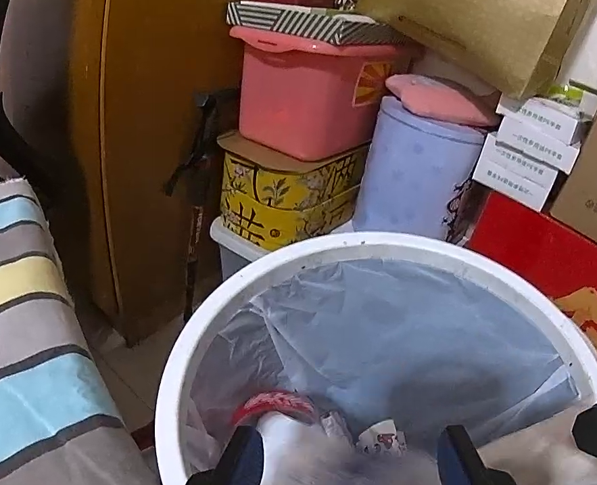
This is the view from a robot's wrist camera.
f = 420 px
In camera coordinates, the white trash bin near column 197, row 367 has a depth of 20.5 centimetres.
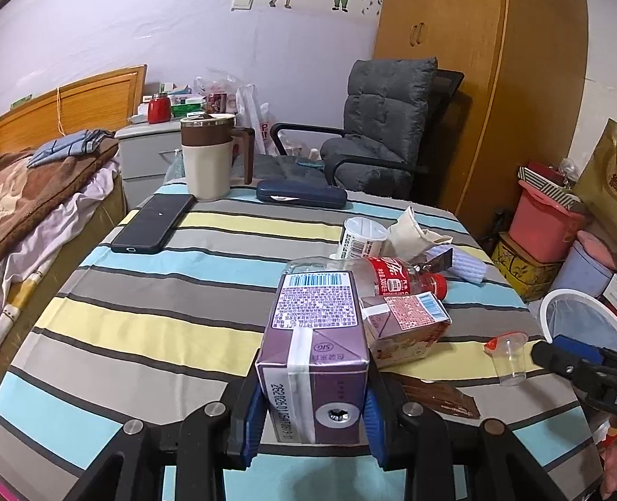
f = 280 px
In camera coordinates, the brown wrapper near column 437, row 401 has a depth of 17.3 centimetres.
